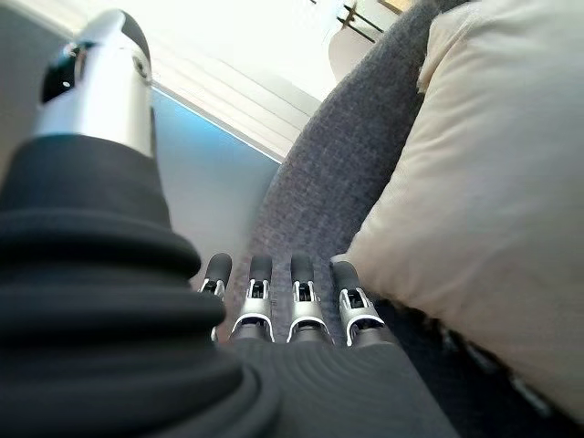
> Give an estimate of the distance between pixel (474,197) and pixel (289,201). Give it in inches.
Roughly 11.1 in.
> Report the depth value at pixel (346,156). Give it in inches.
Roughly 19.3 in.
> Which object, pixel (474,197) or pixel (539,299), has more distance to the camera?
Pixel (474,197).
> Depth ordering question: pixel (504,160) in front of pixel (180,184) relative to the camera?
Yes.
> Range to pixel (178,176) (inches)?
Roughly 26.3 in.
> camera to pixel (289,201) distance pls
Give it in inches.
Roughly 19.7 in.
